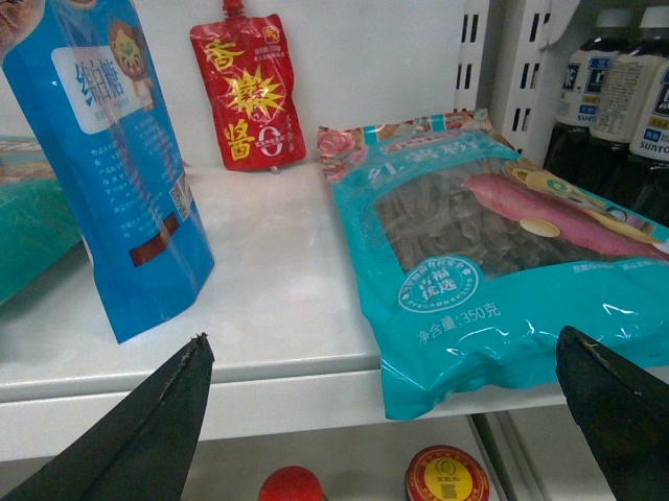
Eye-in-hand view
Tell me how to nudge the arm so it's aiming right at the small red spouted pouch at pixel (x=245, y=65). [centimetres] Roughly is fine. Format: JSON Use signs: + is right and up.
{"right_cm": -11, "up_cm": 3}
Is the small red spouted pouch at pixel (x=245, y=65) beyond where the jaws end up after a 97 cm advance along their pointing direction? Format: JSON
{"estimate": false}
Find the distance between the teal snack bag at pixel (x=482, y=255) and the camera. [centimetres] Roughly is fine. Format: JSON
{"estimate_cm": 23}
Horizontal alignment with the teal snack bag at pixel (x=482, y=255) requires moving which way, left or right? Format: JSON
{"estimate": "right"}
